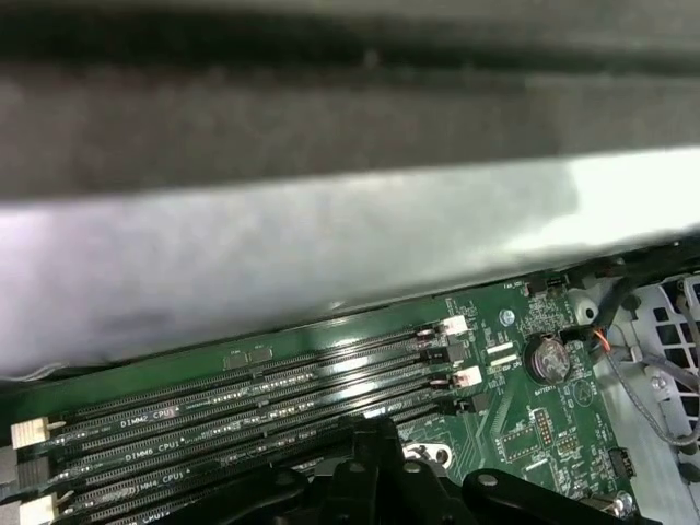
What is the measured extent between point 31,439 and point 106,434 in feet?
0.077

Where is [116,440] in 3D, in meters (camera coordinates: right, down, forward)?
(-0.075, 0.055, 0.137)

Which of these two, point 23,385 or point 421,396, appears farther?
point 421,396

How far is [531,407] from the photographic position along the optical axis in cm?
19.5

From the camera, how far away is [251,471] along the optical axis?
0.148 m

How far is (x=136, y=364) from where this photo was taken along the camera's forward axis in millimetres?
145

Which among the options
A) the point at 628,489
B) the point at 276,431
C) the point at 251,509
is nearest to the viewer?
the point at 251,509

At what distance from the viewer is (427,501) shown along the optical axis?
0.092 m

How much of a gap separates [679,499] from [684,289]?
0.113m

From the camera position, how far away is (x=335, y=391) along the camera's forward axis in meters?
0.164

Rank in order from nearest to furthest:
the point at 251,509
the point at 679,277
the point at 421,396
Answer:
the point at 251,509, the point at 421,396, the point at 679,277

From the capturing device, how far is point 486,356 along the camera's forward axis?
19.3cm

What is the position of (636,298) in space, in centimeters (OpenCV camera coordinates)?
(16.7, 1.8, 25.0)

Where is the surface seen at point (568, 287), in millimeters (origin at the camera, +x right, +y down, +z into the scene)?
(111, 10, 219)

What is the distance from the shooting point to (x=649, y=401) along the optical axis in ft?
0.788

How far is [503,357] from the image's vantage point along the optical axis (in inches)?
7.73

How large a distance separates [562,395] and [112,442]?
0.188m

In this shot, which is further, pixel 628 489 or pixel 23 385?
pixel 628 489

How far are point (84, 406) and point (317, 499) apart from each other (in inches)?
3.38

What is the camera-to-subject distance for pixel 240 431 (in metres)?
0.150

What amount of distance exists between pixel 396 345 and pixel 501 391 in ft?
0.182

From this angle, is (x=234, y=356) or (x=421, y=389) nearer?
(x=234, y=356)

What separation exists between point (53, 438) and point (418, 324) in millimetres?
132
